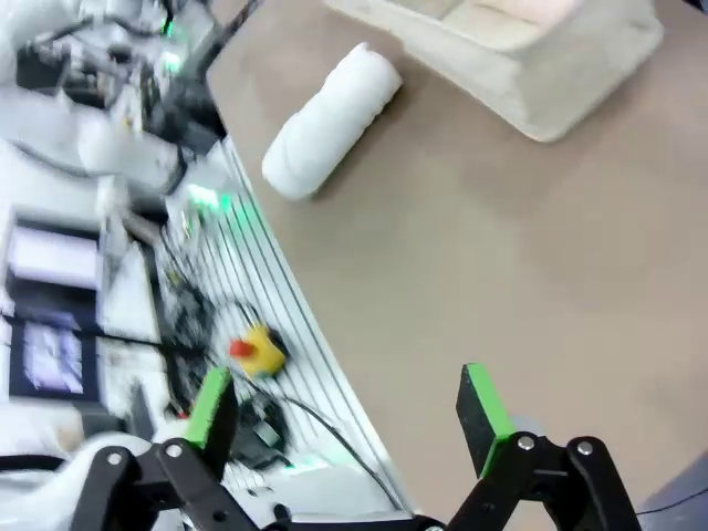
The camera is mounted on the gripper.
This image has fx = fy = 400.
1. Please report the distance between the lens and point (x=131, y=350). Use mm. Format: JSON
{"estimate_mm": 1049}
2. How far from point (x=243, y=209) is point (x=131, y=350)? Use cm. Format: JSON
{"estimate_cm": 57.0}
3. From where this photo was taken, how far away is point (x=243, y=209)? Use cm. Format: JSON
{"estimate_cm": 90.9}
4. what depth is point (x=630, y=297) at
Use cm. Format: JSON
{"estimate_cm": 27.6}
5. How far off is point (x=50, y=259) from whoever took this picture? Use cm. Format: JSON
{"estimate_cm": 97.8}
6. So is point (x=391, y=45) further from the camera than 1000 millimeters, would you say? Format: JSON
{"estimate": false}
